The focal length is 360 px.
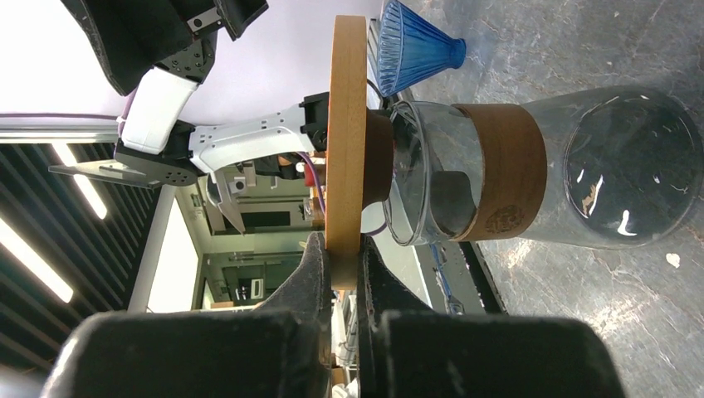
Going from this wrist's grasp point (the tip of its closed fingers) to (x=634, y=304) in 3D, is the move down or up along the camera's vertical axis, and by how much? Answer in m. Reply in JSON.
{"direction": "down", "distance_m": 0.040}

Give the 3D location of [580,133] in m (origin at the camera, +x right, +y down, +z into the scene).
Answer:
(0.103, -0.030, 0.159)

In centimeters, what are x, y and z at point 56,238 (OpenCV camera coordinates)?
(-252.7, 33.1, 303.9)

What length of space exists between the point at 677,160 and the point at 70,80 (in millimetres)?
1000

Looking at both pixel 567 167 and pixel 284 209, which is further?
pixel 284 209

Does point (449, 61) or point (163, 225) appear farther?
point (163, 225)

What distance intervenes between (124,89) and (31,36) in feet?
2.36

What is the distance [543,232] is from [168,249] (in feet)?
17.07

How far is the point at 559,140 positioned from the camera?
15.6 centimetres

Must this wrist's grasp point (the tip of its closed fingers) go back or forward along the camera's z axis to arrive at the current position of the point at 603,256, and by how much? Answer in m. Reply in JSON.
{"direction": "forward", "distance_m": 0.064}

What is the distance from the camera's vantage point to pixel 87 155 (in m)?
3.50

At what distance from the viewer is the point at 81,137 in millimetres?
862

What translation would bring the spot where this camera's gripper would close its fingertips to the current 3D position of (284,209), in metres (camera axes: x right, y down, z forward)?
(-1.024, 0.130, 5.403)

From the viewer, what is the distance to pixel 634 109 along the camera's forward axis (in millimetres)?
177

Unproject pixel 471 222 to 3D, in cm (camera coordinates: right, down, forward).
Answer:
(5.4, 1.0, 16.0)

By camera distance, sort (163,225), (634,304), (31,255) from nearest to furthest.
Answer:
(634,304), (31,255), (163,225)

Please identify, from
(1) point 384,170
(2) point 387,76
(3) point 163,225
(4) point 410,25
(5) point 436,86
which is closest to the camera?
(1) point 384,170

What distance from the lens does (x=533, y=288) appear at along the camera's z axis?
0.910 feet

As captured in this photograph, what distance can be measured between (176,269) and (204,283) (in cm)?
48.5

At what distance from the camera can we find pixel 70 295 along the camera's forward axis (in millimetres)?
3179

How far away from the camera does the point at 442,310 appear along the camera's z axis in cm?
43.5

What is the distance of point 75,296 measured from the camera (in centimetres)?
329.3

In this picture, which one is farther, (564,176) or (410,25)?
(410,25)

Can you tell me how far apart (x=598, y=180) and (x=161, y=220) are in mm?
5174

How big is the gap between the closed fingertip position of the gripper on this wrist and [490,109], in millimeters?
91

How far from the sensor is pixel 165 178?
0.57 m

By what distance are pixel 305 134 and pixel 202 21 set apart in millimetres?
256
